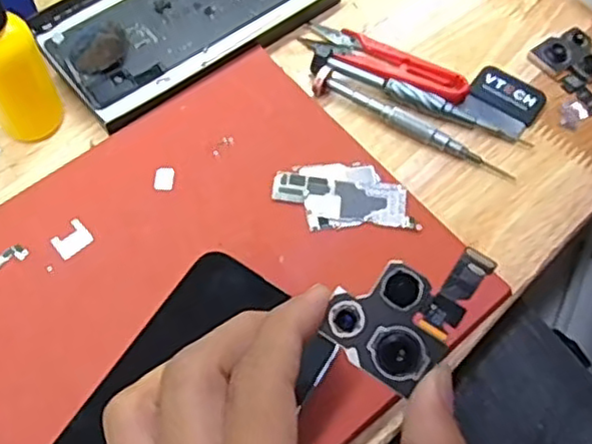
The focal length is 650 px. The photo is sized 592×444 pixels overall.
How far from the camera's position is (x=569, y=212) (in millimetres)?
356

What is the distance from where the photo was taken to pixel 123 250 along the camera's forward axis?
31.9 centimetres

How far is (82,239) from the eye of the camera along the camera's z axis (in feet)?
1.056

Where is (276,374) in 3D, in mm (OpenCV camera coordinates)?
(-6, 42, 186)

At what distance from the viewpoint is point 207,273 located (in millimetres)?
305

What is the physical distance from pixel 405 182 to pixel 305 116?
0.215ft

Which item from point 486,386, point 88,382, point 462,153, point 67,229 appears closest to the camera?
point 88,382

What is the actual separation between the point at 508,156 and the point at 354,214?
0.313 ft

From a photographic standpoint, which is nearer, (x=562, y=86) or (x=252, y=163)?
(x=252, y=163)

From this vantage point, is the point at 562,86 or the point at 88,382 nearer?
the point at 88,382

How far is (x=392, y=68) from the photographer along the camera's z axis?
1.252 feet

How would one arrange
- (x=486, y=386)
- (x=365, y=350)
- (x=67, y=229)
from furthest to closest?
(x=486, y=386), (x=67, y=229), (x=365, y=350)

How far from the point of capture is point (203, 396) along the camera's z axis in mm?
190

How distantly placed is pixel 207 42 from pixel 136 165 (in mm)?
97

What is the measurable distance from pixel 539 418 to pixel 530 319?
0.245 feet

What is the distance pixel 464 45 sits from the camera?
1.322ft

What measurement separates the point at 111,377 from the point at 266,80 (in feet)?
0.603

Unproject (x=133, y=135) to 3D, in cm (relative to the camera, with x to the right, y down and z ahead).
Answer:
(-8.9, -4.7, 34.9)

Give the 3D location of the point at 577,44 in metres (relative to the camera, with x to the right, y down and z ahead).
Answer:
(0.167, -0.106, 0.399)

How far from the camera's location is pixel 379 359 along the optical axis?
0.218 meters

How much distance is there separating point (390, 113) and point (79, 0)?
207 mm

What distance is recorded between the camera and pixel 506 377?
1.542 ft

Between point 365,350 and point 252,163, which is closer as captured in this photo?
point 365,350
